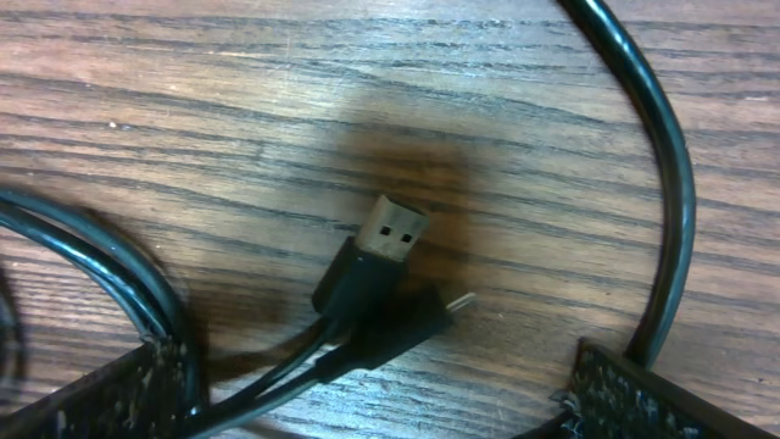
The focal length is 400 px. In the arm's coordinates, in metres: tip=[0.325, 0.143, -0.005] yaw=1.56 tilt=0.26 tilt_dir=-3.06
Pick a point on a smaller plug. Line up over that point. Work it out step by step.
Smaller plug: pixel (453, 304)
Going straight down, the gripper lands at: (385, 362)
Offset right in the image ~ 0.017 m
Offset up in the image ~ 0.013 m
Image right, in the arm's axes = (cos(yaw), sin(yaw)) = (cos(1.56), sin(1.56)) = (0.011, 1.000)
Image up, in the arm's axes = (-sin(yaw), cos(yaw)) = (-1.000, 0.011)
Move = offset right * image right + offset up * image up = 0.017 * (0.011, 1.000) + 0.013 * (-1.000, 0.011) = (-0.013, 0.017) m
Target = tip + move = (0.325, 0.143) + (-0.013, 0.017) = (0.312, 0.160) m
Length of the move = sqrt((-0.013)**2 + 0.017**2) = 0.021 m
Already lined up (within 0.02 m)? 0.021 >= 0.02, so no
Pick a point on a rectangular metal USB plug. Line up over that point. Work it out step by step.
Rectangular metal USB plug: pixel (389, 232)
Going straight down, the gripper lands at: (385, 362)
Offset right in the image ~ 0.001 m
Offset up in the image ~ 0.032 m
Image right, in the arm's axes = (cos(yaw), sin(yaw)) = (cos(1.56), sin(1.56)) = (0.011, 1.000)
Image up, in the arm's axes = (-sin(yaw), cos(yaw)) = (-1.000, 0.011)
Move = offset right * image right + offset up * image up = 0.001 * (0.011, 1.000) + 0.032 * (-1.000, 0.011) = (-0.032, 0.001) m
Target = tip + move = (0.325, 0.143) + (-0.032, 0.001) = (0.293, 0.144) m
Length of the move = sqrt((-0.032)**2 + 0.001**2) = 0.032 m
Already lined up (within 0.02 m)? 0.032 >= 0.02, so no
